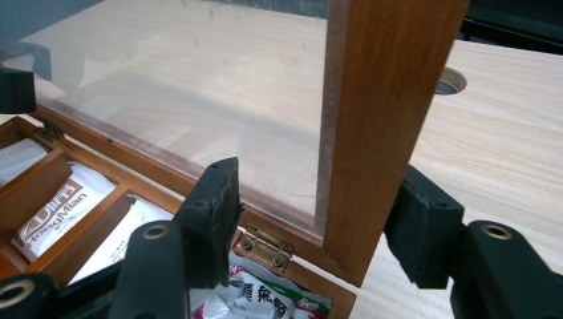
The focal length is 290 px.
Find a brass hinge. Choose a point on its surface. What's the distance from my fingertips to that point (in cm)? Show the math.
Where the fingertips would meet: at (303, 181), depth ~ 11.2 cm
Brass hinge: at (263, 247), depth ~ 12.7 cm
Ahead = object depth - fingertip depth = 12.7 - 11.2 = 1.5 cm
Right of the fingertips ~ -1.6 cm
Down from the fingertips ~ 3.0 cm
Distance = sqrt(ahead**2 + right**2 + down**2) = sqrt(1.5**2 + (-1.6)**2 + 3.0**2) = 3.7 cm
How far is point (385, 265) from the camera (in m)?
0.17
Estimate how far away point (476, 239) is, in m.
0.06
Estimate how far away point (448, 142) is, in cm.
22.5
